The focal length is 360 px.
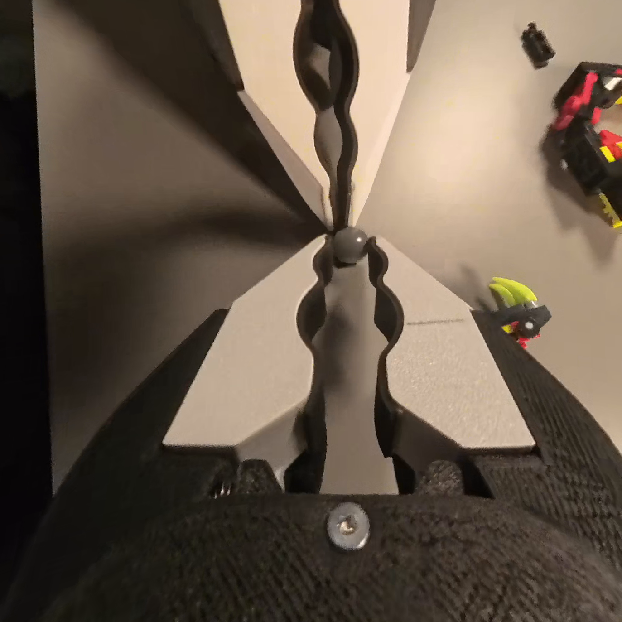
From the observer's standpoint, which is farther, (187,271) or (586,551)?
(187,271)

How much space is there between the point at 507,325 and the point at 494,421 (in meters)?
0.08

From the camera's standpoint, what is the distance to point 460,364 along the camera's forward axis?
3.07 inches

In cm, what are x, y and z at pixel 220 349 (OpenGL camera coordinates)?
(-2.0, -0.8, -8.8)

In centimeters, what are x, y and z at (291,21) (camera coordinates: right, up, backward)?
(-0.6, 9.2, -10.7)

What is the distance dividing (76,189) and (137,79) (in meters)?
0.06

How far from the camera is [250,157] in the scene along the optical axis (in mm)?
167

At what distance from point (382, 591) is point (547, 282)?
0.515 feet

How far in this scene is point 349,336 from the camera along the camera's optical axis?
15.6 centimetres

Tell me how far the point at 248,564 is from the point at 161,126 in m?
0.18

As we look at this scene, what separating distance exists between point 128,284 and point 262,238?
57mm

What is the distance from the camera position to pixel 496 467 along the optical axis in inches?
2.39

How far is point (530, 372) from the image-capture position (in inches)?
2.94

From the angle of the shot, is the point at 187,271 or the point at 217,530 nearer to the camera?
the point at 217,530

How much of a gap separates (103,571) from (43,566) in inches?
0.45

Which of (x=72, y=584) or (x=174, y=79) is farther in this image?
(x=174, y=79)

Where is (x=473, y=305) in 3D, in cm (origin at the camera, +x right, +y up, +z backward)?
(7.3, 0.3, -15.7)

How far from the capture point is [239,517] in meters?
0.06

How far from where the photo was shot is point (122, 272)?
0.16 m

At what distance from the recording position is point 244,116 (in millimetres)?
169

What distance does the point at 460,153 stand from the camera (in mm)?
166
